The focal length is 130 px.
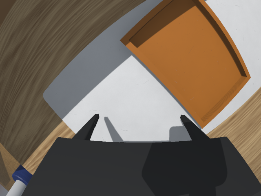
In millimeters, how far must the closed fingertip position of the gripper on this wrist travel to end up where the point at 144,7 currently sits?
136

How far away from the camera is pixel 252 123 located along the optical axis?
193 millimetres

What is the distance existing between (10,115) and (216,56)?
0.381 m

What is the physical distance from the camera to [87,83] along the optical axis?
17.0 cm

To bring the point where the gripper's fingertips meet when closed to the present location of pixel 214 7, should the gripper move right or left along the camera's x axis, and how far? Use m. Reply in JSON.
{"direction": "right", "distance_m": 0.104}

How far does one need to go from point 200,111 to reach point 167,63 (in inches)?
3.42

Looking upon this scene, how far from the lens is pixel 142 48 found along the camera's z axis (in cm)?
15.1

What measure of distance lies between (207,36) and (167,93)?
0.313ft

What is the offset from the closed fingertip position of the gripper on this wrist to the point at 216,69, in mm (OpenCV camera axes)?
(107, -63, -10)

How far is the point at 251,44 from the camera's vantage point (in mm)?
141

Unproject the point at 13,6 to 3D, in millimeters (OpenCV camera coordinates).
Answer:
(-201, -156, 125)

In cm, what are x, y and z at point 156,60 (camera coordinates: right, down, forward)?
(3.1, -4.5, 15.6)

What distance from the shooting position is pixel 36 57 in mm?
159

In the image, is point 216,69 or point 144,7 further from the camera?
point 216,69

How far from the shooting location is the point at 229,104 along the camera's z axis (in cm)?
17.7

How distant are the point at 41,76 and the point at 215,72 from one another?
252mm

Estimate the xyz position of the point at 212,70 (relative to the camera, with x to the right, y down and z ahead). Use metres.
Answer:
(0.113, -0.037, 0.157)

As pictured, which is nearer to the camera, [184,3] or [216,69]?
[184,3]

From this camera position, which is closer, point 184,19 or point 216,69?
point 184,19

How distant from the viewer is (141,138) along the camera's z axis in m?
0.198

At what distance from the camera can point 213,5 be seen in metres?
0.128

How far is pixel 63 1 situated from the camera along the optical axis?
133mm

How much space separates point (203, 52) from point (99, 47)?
0.134 m

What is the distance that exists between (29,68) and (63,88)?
0.072m
